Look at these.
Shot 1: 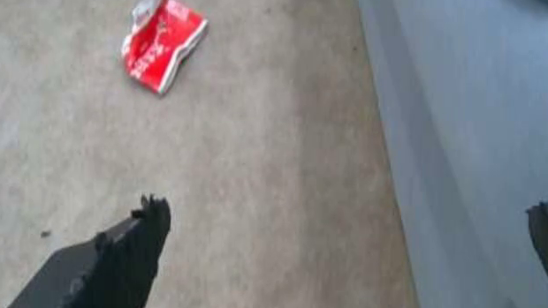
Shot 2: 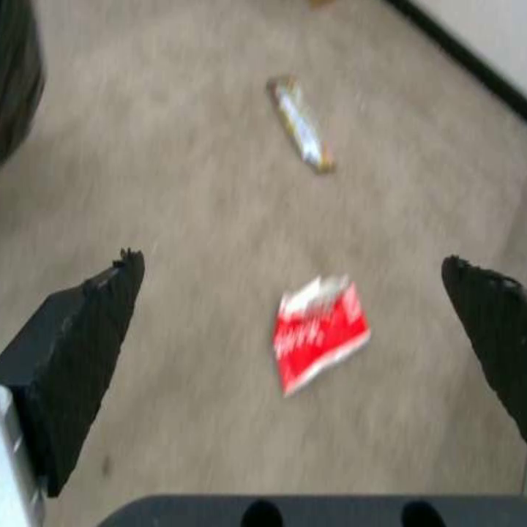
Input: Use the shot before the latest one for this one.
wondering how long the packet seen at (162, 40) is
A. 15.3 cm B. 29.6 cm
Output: A
